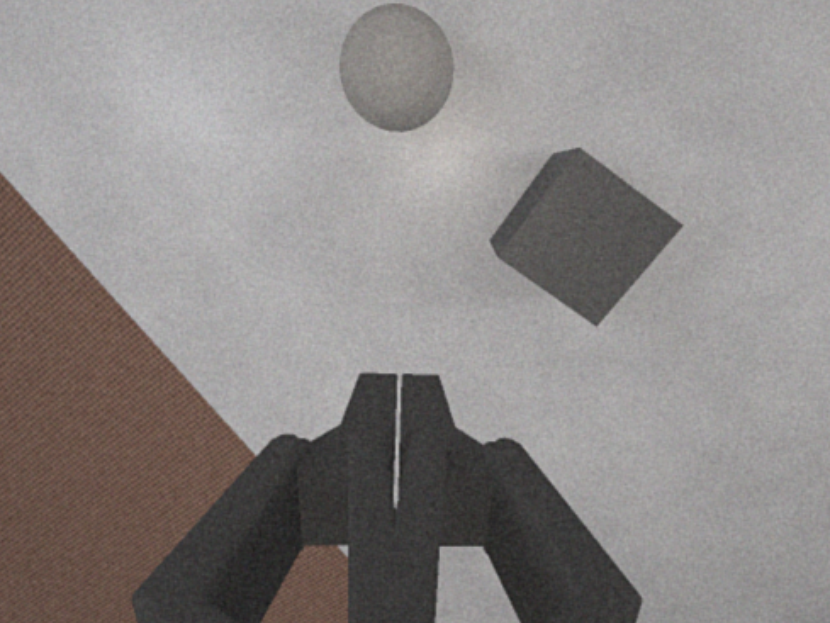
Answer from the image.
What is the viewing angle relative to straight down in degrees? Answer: 17°
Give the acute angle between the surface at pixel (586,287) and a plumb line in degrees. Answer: 90°
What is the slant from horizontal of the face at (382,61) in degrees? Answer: 7°
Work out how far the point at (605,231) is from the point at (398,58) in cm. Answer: 12.2 cm
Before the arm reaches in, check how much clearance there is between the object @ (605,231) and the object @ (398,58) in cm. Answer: 6.3 cm
